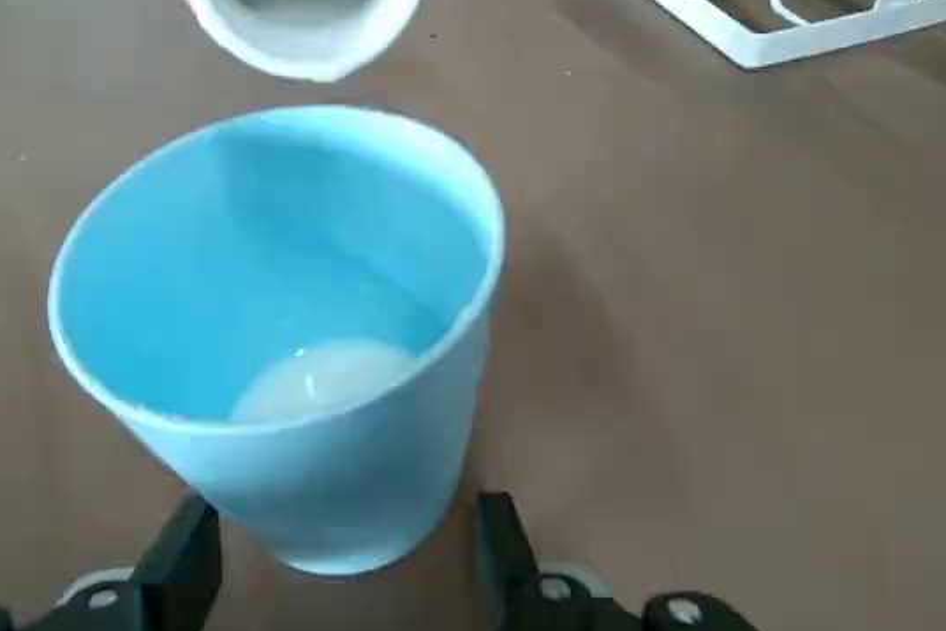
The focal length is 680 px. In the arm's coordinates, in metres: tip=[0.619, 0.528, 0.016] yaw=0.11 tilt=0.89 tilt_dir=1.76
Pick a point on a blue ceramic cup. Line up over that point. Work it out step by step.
Blue ceramic cup: at (337, 504)
Going straight down, the gripper lands at: (359, 536)
Error right in the picture ≈ 0.004 m
Error up in the picture ≈ -0.018 m (as if seen from straight overhead; perspective puts the point's pixel above the landing spot)
Picture right, in the arm's axes = (cos(yaw), sin(yaw)) = (cos(0.11), sin(0.11)) = (0.994, 0.110)
Picture up, in the arm's axes = (-sin(yaw), cos(yaw)) = (-0.110, 0.994)
Move = error right · picture right + error up · picture up = 0.004 · (0.994, 0.110) + (-0.018) · (-0.110, 0.994) = (0.006, -0.017) m
New position = tip + move = (0.619, 0.528) + (0.006, -0.017) = (0.625, 0.511) m
Distance to move = √(0.006² + (-0.017)²) = 0.018 m
Lined up already (within 0.02 m)? 0.018 < 0.02, so yes
